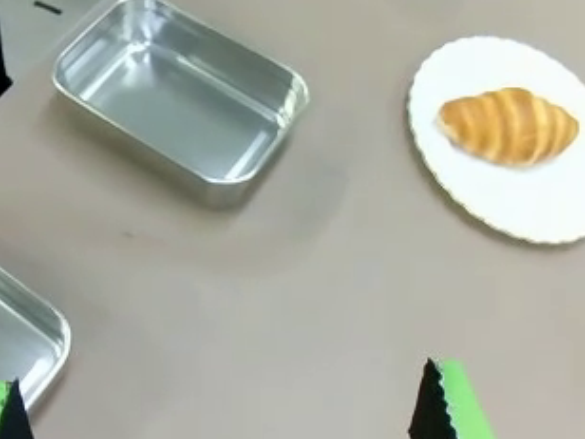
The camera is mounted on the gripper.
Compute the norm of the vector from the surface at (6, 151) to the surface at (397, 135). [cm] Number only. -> 33.6
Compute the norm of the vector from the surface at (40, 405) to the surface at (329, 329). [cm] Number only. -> 21.6
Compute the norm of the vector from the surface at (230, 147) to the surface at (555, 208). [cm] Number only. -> 29.3
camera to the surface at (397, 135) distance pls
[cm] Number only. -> 60.6
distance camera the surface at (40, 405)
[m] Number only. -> 0.440
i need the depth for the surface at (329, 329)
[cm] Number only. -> 51.0
